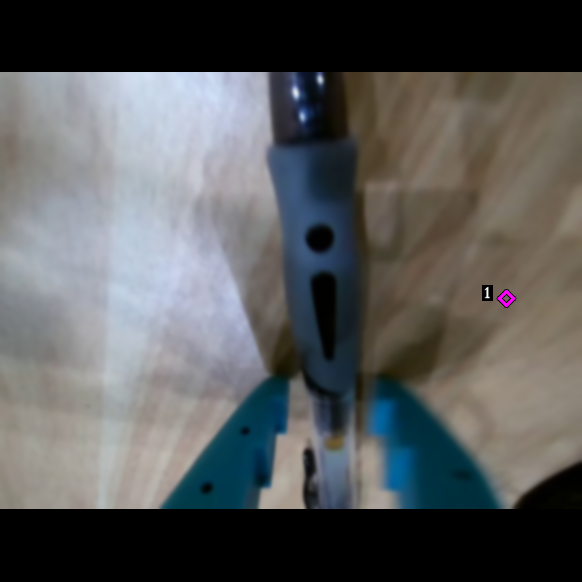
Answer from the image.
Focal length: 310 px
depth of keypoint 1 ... 0.107m
